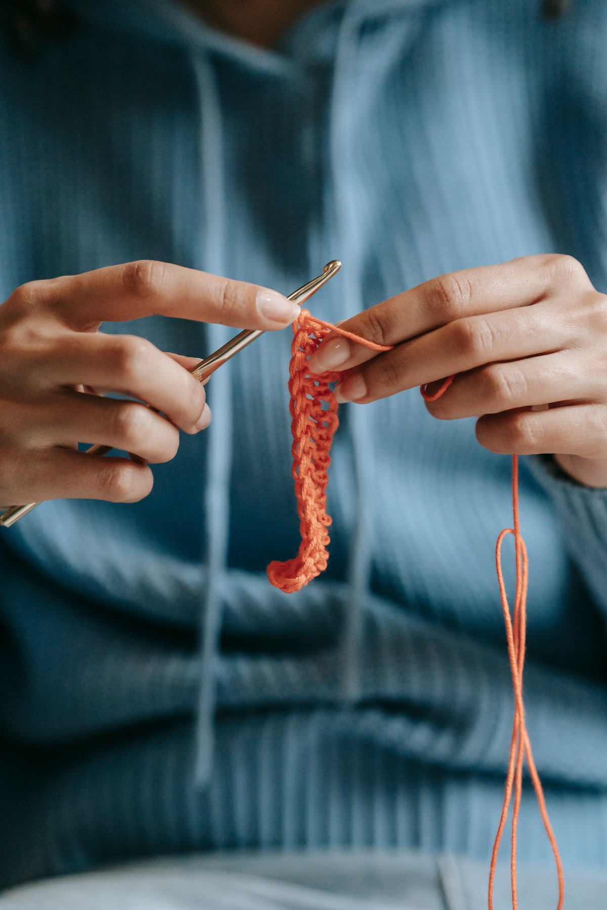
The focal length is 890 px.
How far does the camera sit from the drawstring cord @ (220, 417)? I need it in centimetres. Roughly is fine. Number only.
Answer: 37
